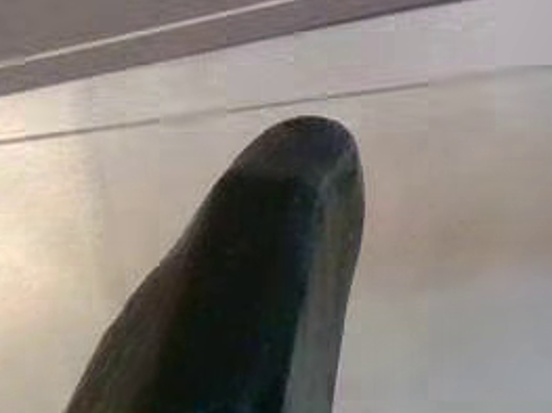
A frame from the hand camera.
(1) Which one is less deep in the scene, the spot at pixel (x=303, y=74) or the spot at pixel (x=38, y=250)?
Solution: the spot at pixel (x=303, y=74)
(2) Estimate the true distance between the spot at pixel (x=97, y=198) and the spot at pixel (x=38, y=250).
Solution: 3.0 in
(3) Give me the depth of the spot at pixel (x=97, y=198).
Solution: 29.6 in
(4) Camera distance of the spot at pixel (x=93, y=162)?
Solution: 29.4 in
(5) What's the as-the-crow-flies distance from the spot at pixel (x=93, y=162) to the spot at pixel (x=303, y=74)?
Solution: 7.9 in
